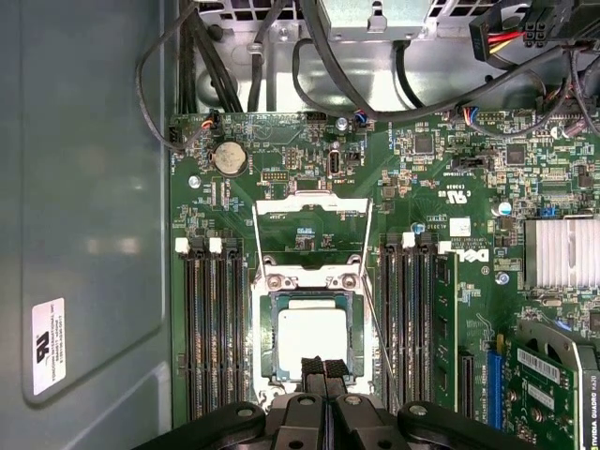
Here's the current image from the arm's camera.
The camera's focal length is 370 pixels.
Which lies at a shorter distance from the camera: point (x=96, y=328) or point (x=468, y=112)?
point (x=96, y=328)
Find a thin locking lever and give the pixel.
(x=384, y=350)
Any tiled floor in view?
no
